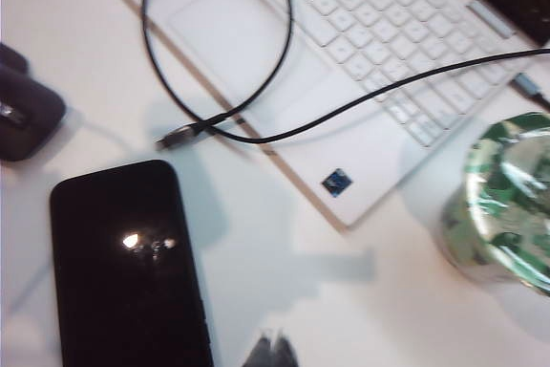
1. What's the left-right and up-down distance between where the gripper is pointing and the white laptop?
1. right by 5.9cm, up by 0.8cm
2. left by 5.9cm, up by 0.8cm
1
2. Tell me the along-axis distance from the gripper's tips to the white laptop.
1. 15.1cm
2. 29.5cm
2
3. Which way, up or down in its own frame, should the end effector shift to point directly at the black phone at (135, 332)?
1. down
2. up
1
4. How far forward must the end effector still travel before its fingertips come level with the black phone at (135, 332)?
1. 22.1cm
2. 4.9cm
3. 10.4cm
3
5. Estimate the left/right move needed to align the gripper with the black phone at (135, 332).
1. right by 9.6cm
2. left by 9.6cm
2
